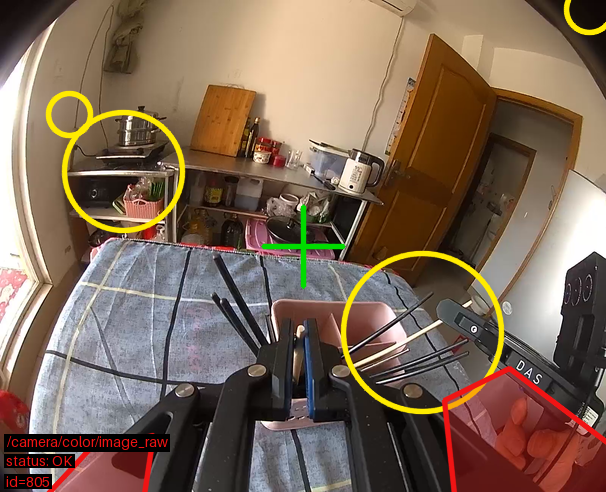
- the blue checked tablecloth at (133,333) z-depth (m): 0.270
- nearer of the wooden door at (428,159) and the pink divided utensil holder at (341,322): pink divided utensil holder
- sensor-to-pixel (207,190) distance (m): 1.309
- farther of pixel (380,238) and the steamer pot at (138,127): pixel (380,238)
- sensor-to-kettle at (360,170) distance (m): 1.117
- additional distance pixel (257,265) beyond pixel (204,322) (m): 0.156
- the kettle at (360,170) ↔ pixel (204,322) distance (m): 1.079
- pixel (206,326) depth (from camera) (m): 0.329
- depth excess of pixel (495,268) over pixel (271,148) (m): 0.664
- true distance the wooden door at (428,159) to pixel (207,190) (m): 1.419
